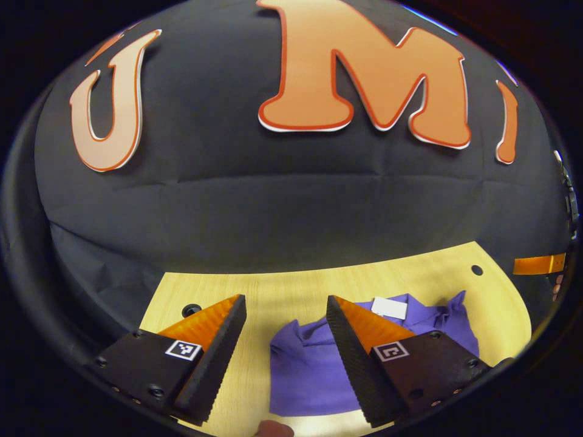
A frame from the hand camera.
Query: Is the spot at (x=257, y=145) located more distant from the camera compared to the wooden table seen at (x=288, y=291)?
Result: no
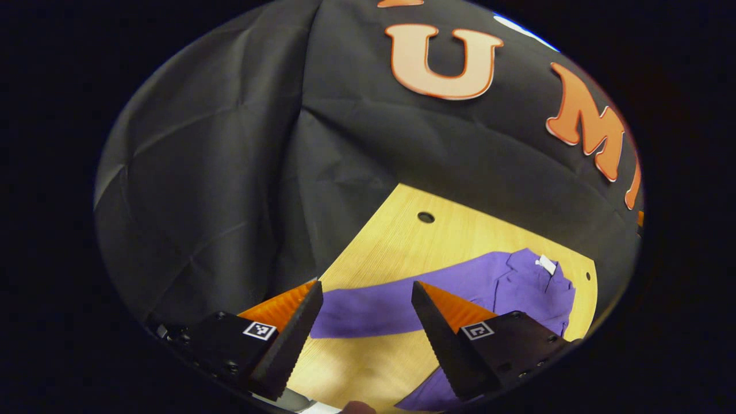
Query: Is the wooden worktop seen at (x=397, y=241) located more distant from the camera compared to the spot at (x=249, y=206)?
Result: no
